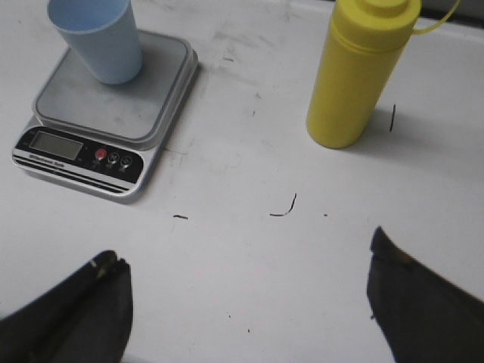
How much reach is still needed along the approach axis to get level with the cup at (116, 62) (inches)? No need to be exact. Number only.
11
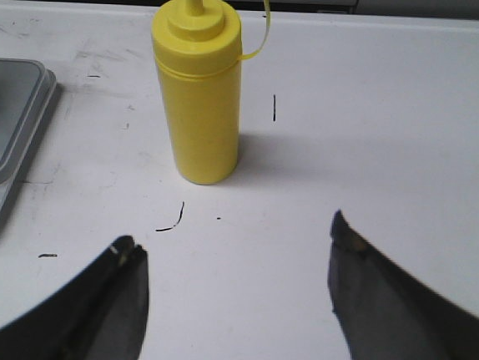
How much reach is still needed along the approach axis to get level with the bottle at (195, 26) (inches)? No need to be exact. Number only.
7
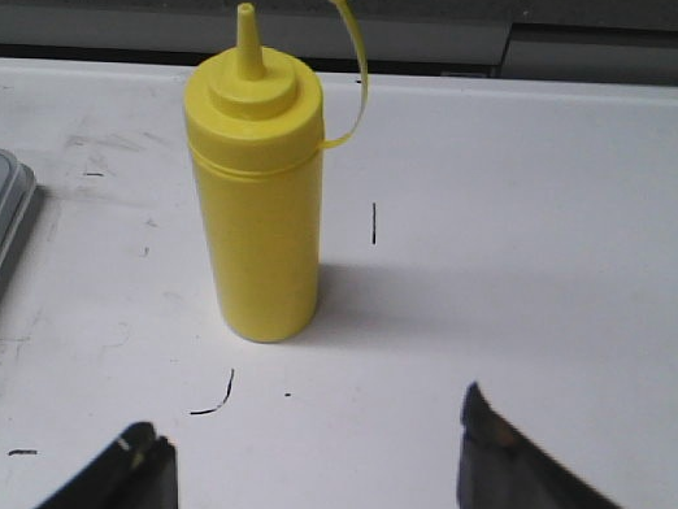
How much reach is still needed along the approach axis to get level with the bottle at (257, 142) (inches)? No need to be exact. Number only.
7
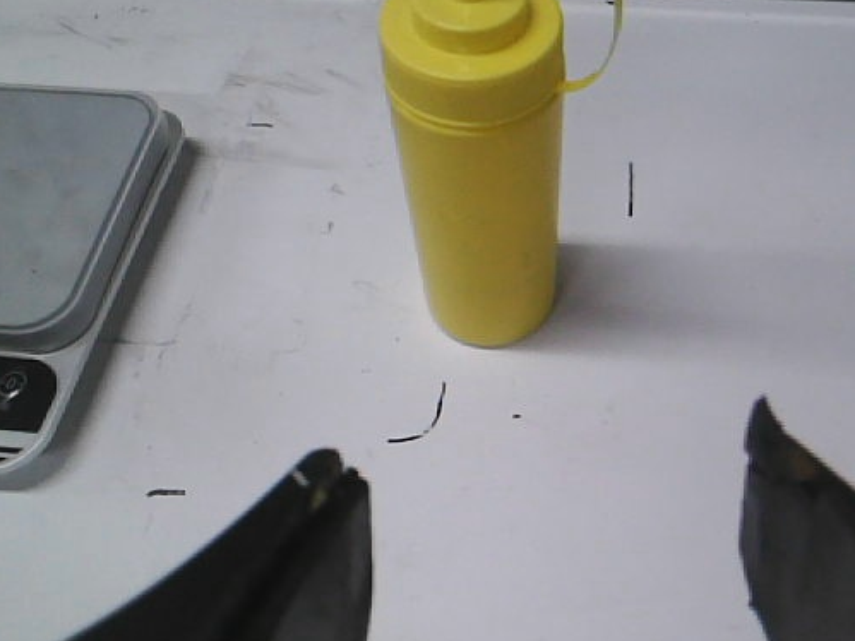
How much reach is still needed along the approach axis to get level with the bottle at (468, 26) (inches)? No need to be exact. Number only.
7
